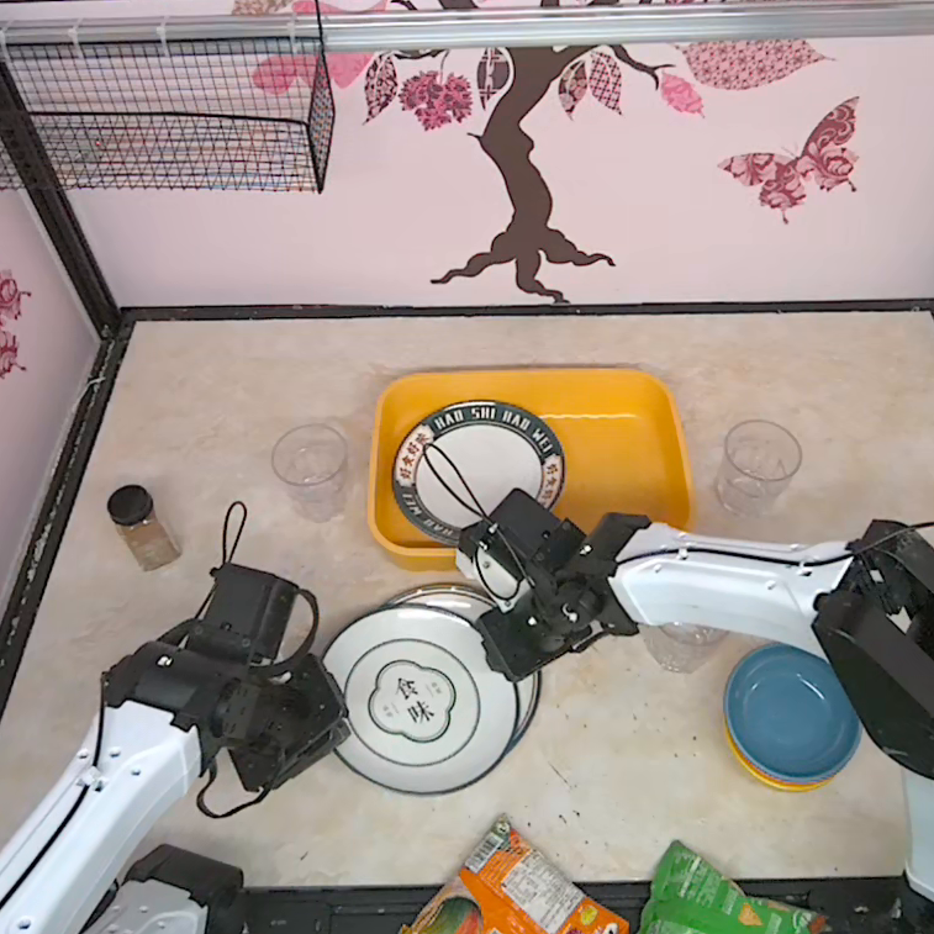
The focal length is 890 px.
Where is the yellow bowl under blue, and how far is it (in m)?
(785, 786), 0.797 m
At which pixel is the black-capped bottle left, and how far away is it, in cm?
(148, 542), 94.5 cm
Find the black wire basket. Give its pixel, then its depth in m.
(209, 116), 0.809 m
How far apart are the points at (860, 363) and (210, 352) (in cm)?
86.7
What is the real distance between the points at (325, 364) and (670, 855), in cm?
71.0
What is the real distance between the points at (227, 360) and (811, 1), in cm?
82.9
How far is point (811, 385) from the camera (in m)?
1.156
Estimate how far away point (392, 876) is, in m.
0.801
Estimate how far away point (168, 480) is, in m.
1.079
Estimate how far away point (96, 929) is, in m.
0.586
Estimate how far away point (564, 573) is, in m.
0.682
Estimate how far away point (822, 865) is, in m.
0.802
